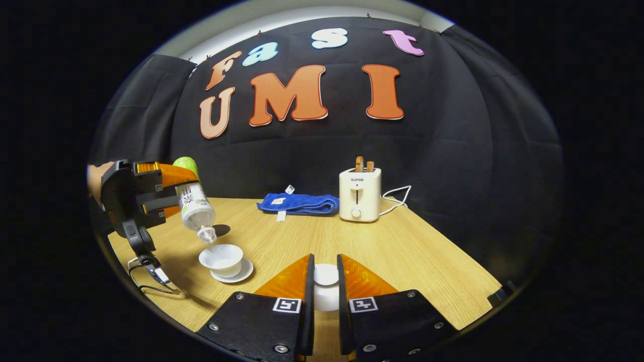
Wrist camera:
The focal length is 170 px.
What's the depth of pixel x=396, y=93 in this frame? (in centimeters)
50.7
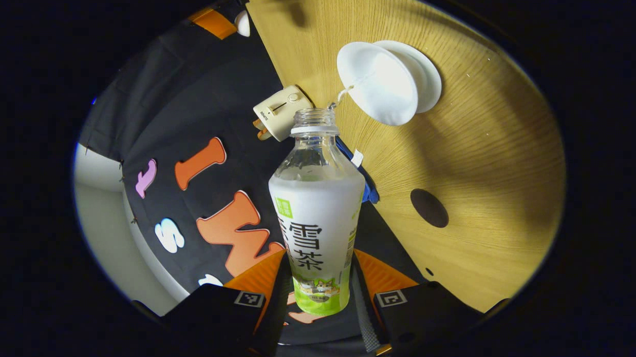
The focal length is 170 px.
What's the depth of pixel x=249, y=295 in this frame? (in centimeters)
6.1
